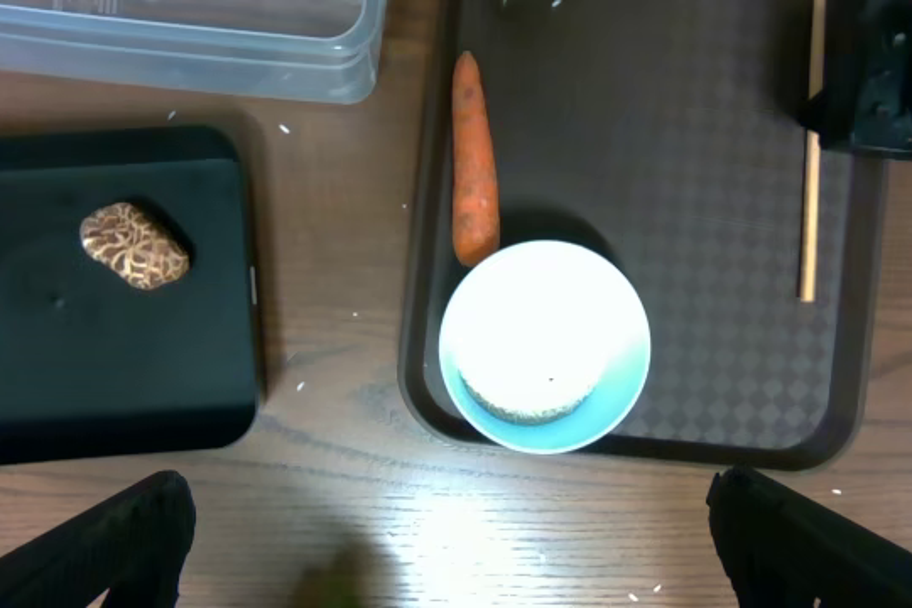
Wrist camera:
Operator: In this frame, does nudging the shallow black tray at column 649, row 142 right put more distance between it and the gripper?
A. No B. Yes
Robot: B.
Operator: Is the end effector's horizontal position to the right of the small orange carrot at column 477, row 228?
A. No B. Yes
Robot: A.
Operator: Should the light blue cup at column 541, row 260 go left or right, in this view, to end up in line with the gripper?
A. left B. right
Robot: A.
Operator: In this photo, is the bowl at column 544, row 321 on the left or the right side of the gripper?
A. left B. right
Robot: B.
